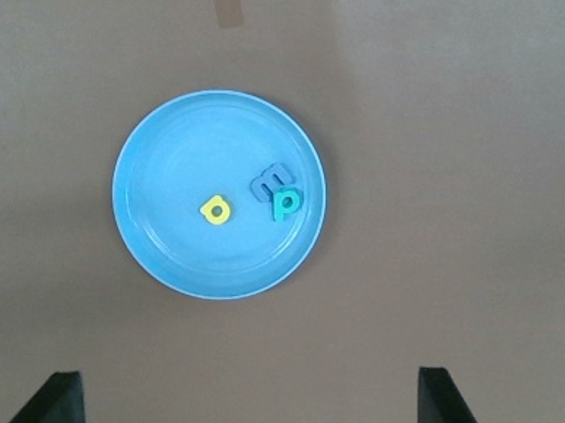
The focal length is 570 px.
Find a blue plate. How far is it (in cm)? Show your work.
Pixel: (218, 178)
Endpoints: (113, 194), (324, 194)
Size in pixels = 324 - 113 = 211 px
Actual size ≈ 19.7 cm
Depth = focal length · actual size / size in pixels = 570 · 19.7 / 211 = 53.2 cm
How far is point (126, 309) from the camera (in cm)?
56.5
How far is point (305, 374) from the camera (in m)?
0.575
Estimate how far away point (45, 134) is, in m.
0.541
